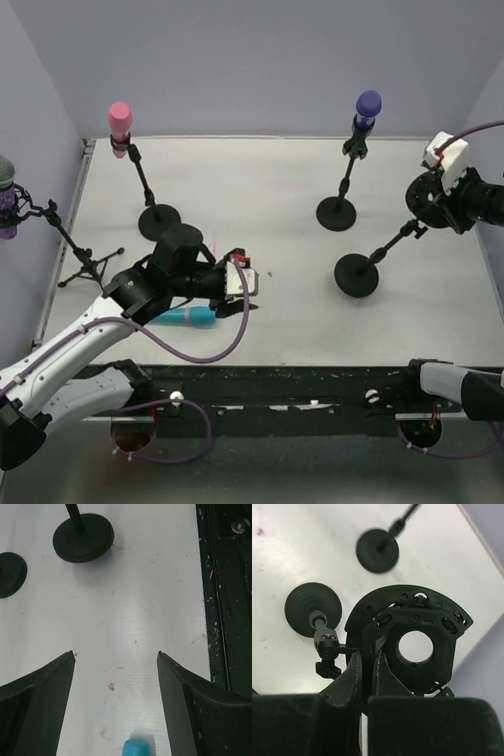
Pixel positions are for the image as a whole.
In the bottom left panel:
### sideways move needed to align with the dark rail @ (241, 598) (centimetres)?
Something like 19.9cm to the right.

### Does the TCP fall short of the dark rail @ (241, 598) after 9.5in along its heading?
no

